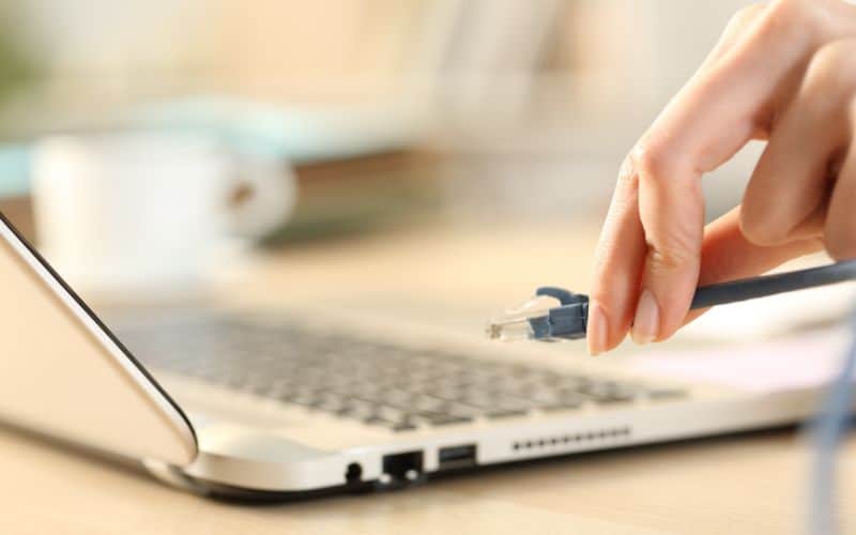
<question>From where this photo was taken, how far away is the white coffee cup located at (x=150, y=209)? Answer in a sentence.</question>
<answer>Looking through the camera, the white coffee cup located at (x=150, y=209) is about 0.817 m away.</answer>
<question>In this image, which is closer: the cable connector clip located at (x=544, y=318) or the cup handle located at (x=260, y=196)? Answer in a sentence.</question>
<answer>In the comparison between the cable connector clip located at (x=544, y=318) and the cup handle located at (x=260, y=196), the closer to the camera is the cable connector clip.</answer>
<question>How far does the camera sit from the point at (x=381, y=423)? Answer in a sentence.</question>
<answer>Judging by eye, the point at (x=381, y=423) is 0.488 m from the camera.</answer>
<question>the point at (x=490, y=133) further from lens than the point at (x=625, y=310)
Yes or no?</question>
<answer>Yes.</answer>
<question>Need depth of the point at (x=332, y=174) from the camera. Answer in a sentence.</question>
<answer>In this image, the depth of the point at (x=332, y=174) is roughly 1.128 m.</answer>
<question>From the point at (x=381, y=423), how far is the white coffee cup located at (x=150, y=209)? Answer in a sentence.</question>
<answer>The point at (x=381, y=423) and the white coffee cup located at (x=150, y=209) sit about 0.353 m from each other.</answer>
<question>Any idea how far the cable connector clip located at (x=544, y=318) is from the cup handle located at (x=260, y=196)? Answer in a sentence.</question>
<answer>Between the cable connector clip located at (x=544, y=318) and the cup handle located at (x=260, y=196), the distance is 0.413 m.</answer>
